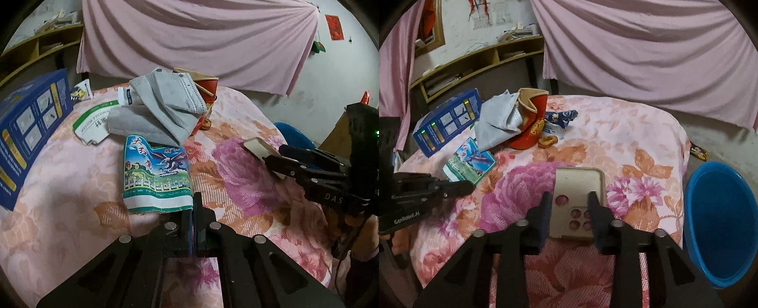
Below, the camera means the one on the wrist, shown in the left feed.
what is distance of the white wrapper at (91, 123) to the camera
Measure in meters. About 0.135 m.
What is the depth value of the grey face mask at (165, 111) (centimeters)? About 12.6 cm.
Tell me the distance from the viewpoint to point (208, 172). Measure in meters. About 0.142 m.
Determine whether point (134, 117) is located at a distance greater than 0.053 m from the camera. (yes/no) Yes.
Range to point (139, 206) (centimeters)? About 8.9 cm.
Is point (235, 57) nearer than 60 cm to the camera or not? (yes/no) No.
